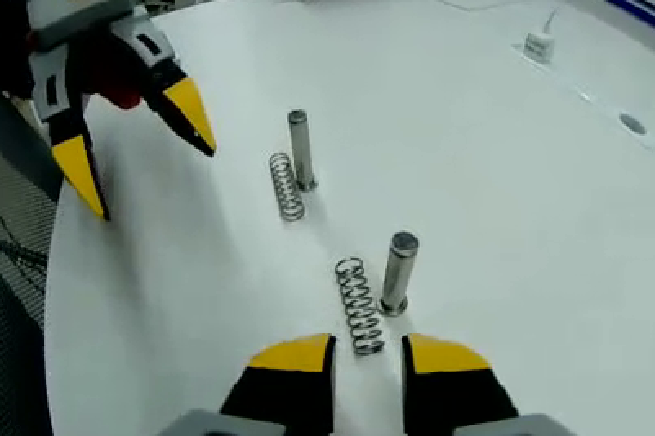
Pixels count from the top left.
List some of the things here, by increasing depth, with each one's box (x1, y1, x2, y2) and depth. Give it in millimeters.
1. metal pin: [379, 232, 420, 317], 133 mm
2. metal spring: [335, 256, 384, 356], 181 mm
3. metal pin: [287, 109, 317, 191], 195 mm
4. metal spring: [270, 153, 305, 222], 214 mm
5. small white bottle: [523, 7, 559, 65], 408 mm

